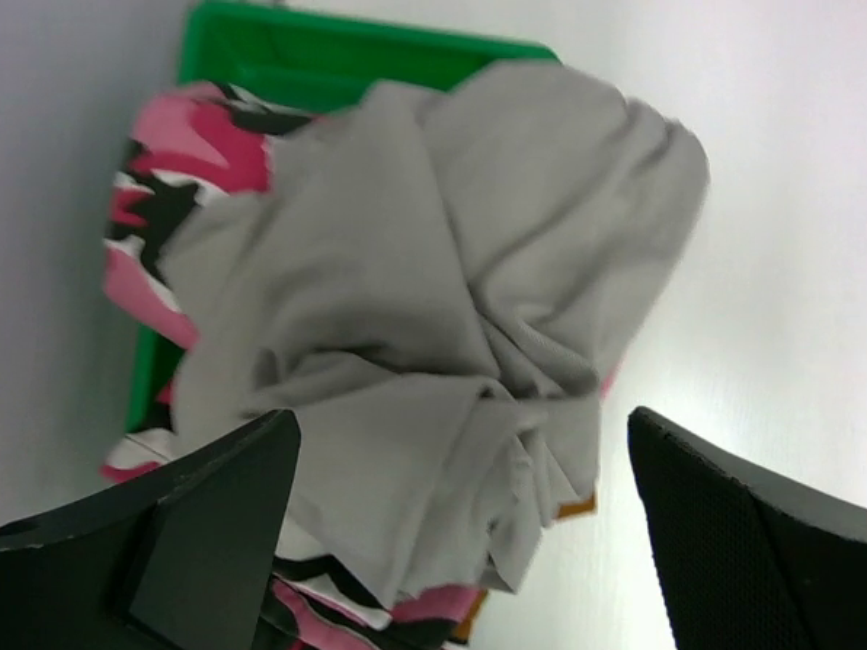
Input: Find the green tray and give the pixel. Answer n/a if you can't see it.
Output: [346, 50]
